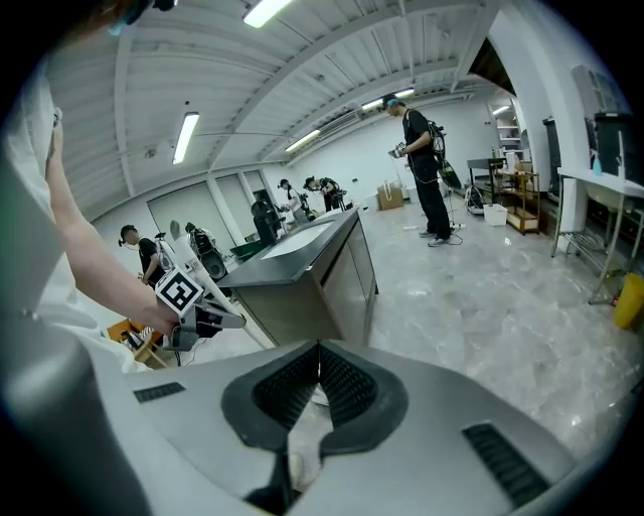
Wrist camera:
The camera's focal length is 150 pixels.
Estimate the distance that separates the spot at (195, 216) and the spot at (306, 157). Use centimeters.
378
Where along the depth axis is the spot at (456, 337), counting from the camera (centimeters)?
66
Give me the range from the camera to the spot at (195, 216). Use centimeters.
280
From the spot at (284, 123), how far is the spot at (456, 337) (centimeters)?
437
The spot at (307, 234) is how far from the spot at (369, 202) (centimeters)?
366
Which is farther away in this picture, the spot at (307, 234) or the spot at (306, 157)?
spot at (306, 157)
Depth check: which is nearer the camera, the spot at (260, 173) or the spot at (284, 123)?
spot at (284, 123)
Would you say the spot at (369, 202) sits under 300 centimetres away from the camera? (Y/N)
N
